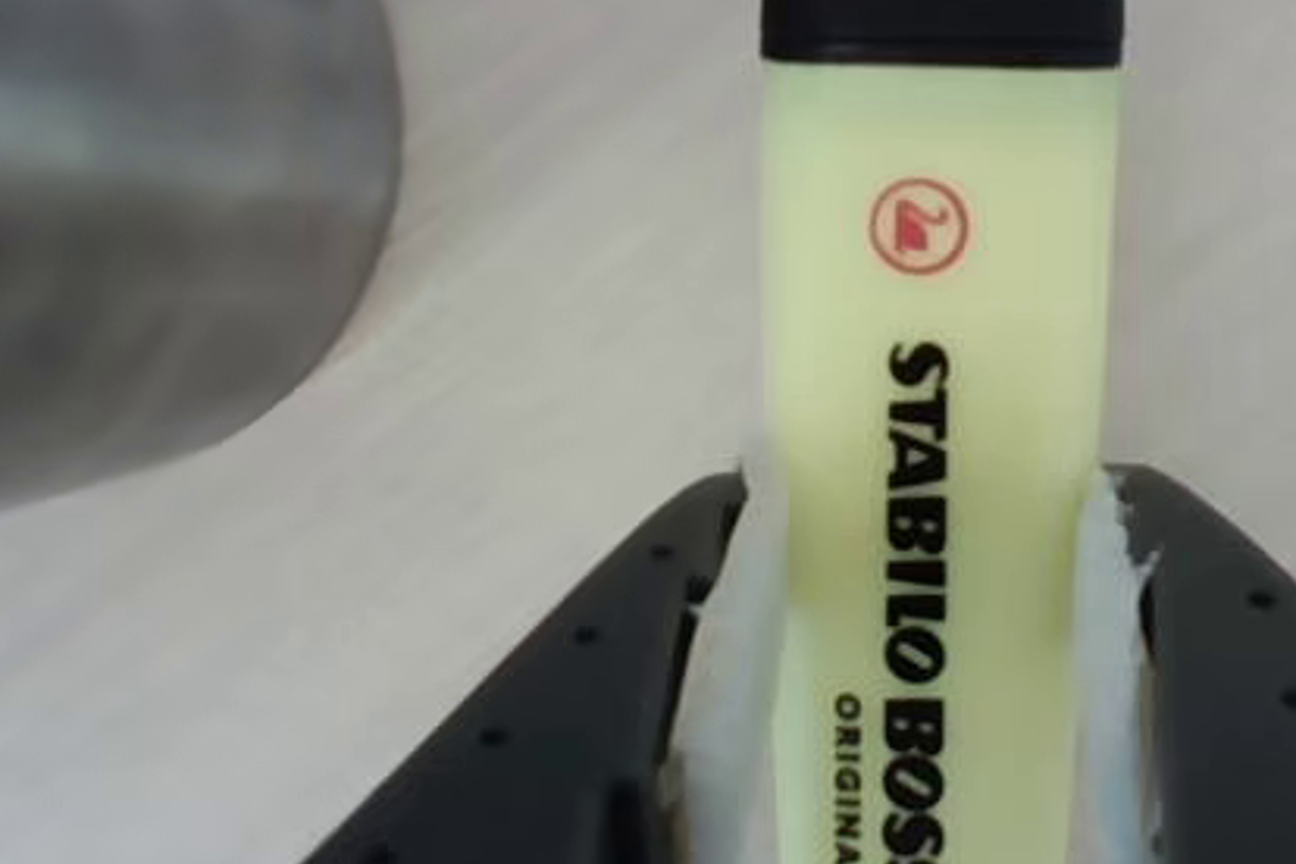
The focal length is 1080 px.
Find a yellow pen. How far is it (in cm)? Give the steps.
Pixel: (937, 226)
Opposite edges: (768, 305), (1106, 305)
Size in pixels = 1106 − 768 = 338 px
Physical size ≈ 3.6 cm
Distance = focal length × physical size / size in pixels = 1080 × 3.6 / 338 = 11.5 cm
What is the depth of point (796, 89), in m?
0.110
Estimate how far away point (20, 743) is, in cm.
18.9
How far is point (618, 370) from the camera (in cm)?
16.5
